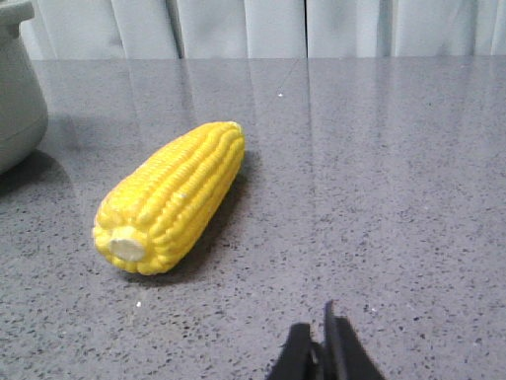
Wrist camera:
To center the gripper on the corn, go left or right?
left

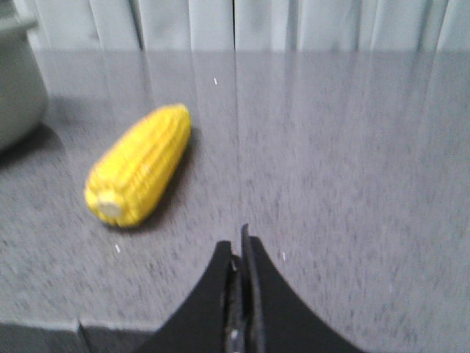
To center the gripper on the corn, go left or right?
left

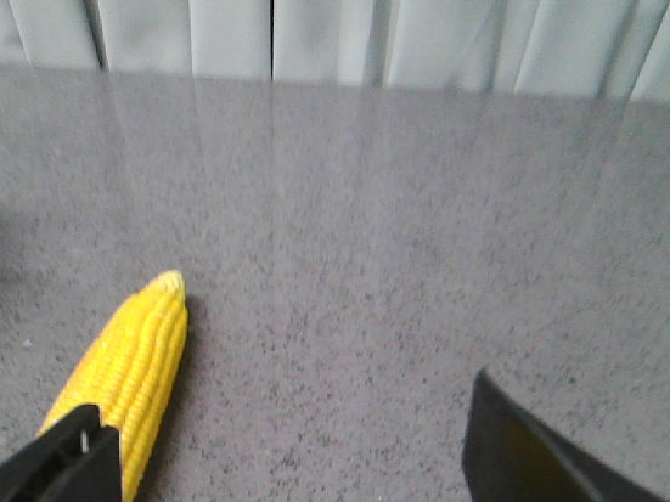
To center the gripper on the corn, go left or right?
left

